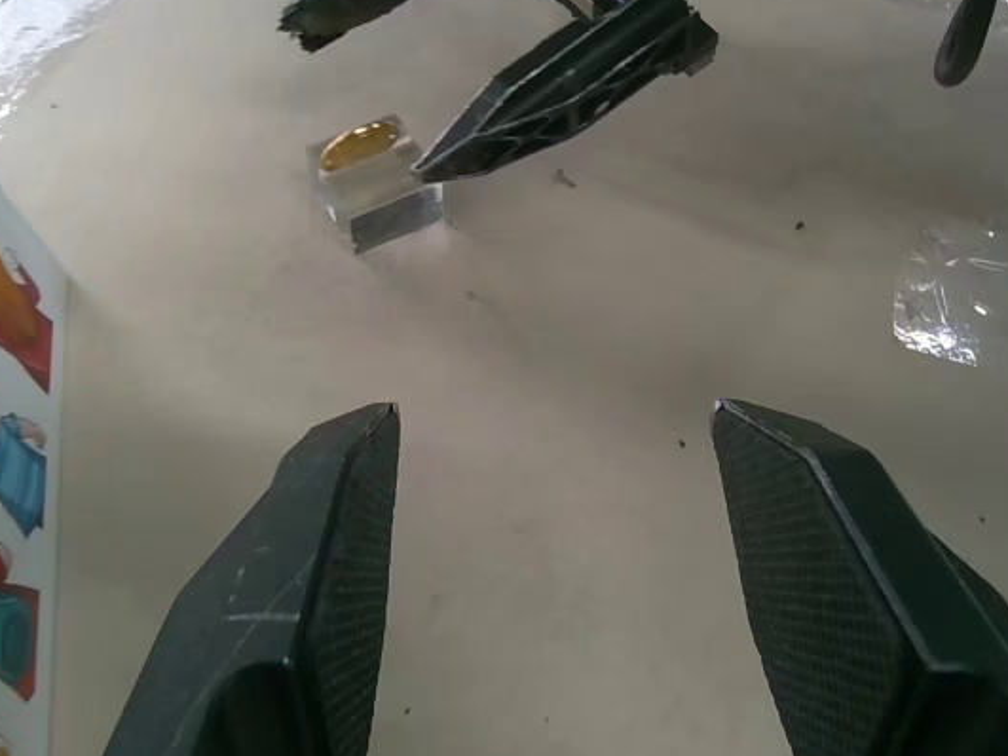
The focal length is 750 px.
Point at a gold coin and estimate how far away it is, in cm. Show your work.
Position in the image: (371, 139)
Opposite edges: (322, 159), (398, 129)
Apparent size = √((398 − 322)² + (159 − 129)²) = 82 px
Physical size ≈ 2.4 cm
Depth = focal length × physical size / apparent size = 750 × 2.4 / 82 = 22.0 cm
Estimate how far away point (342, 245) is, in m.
0.224
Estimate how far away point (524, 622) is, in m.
0.176
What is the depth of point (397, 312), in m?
0.214
